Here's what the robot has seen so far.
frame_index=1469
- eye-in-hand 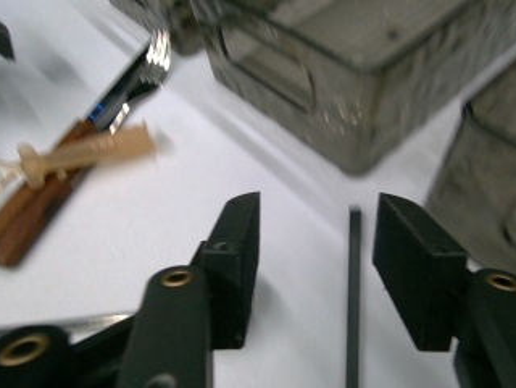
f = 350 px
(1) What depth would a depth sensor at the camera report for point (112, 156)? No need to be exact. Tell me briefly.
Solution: 23 centimetres from the camera.
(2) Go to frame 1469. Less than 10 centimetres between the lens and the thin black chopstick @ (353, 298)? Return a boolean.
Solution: false
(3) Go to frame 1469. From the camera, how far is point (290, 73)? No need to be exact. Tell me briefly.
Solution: Looks like 19 centimetres.
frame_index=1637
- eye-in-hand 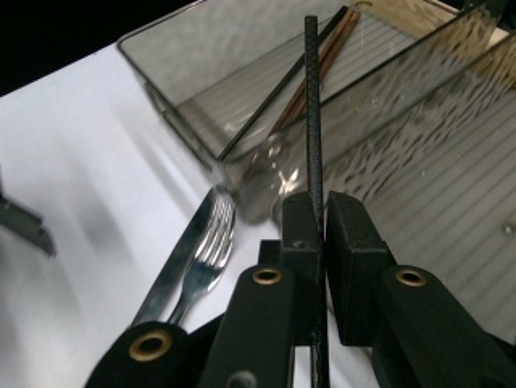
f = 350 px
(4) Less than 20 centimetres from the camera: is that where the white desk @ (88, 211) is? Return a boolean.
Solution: false
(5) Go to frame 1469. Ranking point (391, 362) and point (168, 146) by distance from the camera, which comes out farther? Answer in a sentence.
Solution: I think point (168, 146).
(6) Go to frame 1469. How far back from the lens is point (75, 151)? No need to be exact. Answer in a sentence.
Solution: It's about 23 centimetres away.
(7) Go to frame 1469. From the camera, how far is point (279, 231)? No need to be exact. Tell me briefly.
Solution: Estimated at 19 centimetres.
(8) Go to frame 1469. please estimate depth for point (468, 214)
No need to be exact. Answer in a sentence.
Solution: Its depth is about 15 centimetres.
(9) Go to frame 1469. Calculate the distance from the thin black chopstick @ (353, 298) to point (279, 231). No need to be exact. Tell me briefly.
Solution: About 5 centimetres apart.
